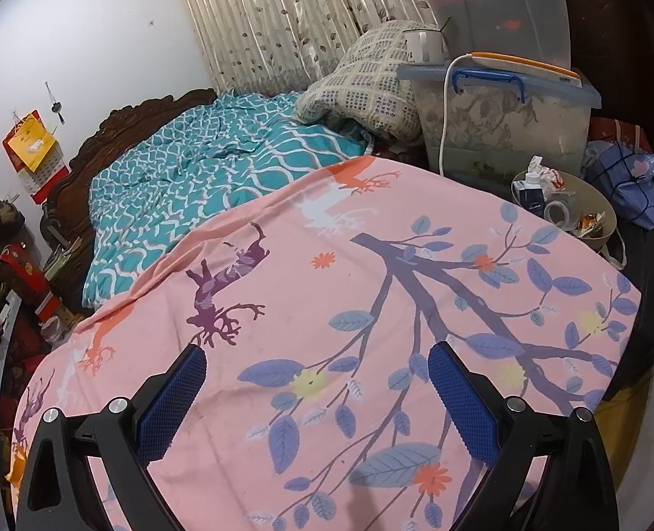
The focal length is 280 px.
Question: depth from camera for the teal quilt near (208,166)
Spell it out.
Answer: One hundred five centimetres

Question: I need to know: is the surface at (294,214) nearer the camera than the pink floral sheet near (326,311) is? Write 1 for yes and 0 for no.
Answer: 0

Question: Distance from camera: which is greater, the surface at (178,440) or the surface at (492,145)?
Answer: The surface at (492,145)

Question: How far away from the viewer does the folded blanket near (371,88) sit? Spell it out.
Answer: Sixty-one centimetres

